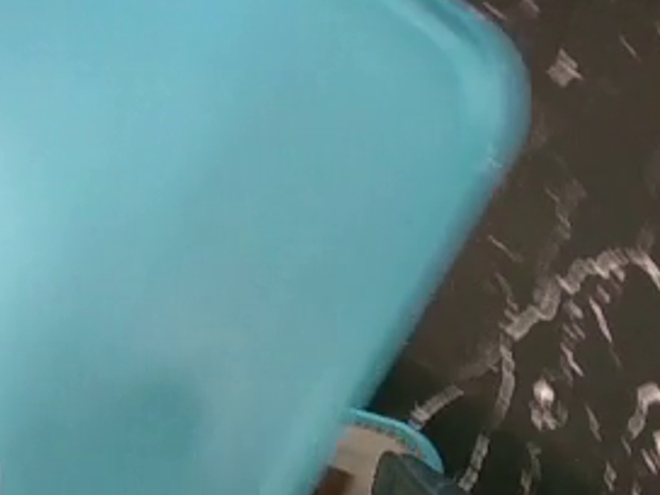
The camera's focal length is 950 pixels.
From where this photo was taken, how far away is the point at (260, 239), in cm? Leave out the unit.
22

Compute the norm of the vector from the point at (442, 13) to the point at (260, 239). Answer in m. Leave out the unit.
0.07

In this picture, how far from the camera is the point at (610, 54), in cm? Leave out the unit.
50

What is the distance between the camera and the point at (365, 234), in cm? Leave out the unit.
22

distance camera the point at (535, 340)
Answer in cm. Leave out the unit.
43

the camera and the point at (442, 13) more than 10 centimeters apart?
yes

